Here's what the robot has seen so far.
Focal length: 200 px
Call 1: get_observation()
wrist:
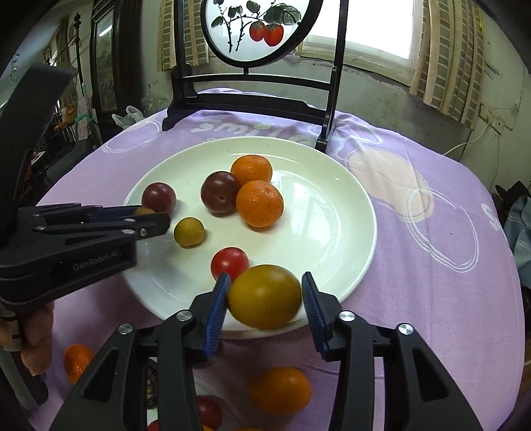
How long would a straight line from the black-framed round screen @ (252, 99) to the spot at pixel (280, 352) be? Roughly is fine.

Approx. 0.41 m

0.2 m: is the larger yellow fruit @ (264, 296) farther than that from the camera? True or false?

False

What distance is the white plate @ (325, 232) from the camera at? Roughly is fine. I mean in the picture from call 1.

Approx. 0.19 m

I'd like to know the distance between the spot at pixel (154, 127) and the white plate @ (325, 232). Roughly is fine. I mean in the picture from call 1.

Approx. 0.44 m

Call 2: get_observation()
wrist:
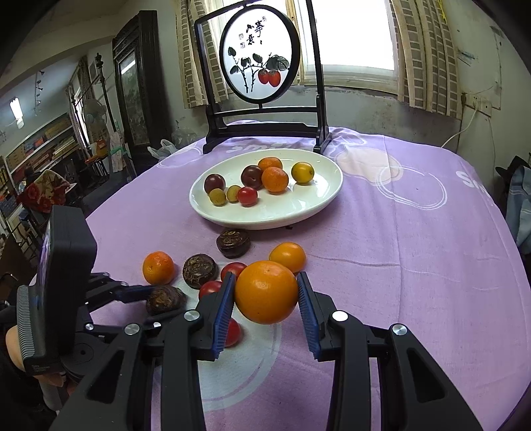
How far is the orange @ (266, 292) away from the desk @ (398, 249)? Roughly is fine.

Approx. 0.20 m

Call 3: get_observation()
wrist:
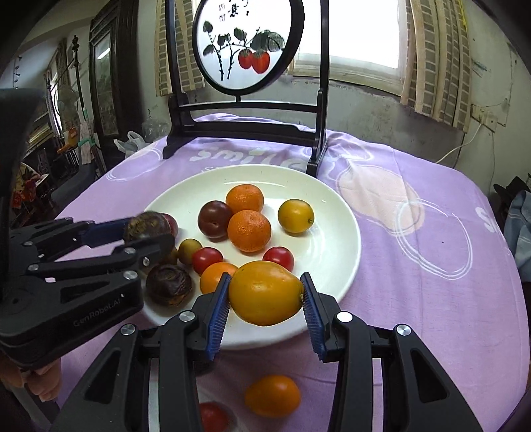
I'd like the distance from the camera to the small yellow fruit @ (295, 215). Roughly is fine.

Approx. 0.21 m

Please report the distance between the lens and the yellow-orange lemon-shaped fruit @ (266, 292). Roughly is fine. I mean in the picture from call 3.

Approx. 0.10 m

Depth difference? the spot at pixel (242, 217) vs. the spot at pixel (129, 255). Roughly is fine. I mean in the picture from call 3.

Approx. 0.11 m

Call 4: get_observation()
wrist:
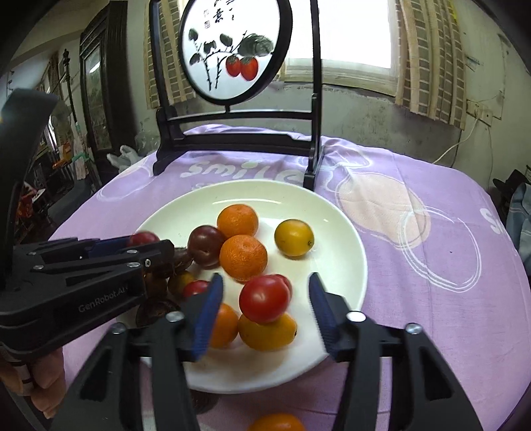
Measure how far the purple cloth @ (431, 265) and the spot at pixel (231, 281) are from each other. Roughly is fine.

Approx. 0.23 m

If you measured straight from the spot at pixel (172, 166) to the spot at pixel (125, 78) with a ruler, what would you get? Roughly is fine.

Approx. 1.29 m

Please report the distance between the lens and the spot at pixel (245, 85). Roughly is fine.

Approx. 0.28 m

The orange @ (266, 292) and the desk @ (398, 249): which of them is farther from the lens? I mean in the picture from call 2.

The desk

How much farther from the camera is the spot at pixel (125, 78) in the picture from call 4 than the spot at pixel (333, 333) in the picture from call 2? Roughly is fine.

0.82 m

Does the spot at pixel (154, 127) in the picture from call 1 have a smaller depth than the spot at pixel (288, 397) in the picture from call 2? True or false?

False

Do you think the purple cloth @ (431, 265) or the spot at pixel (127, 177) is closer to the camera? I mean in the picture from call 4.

The purple cloth @ (431, 265)

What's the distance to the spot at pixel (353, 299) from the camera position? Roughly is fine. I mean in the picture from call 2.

Approx. 0.18 m

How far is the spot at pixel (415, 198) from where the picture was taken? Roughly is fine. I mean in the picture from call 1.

Approx. 0.23 m

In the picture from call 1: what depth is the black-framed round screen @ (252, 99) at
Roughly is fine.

Approx. 0.35 m

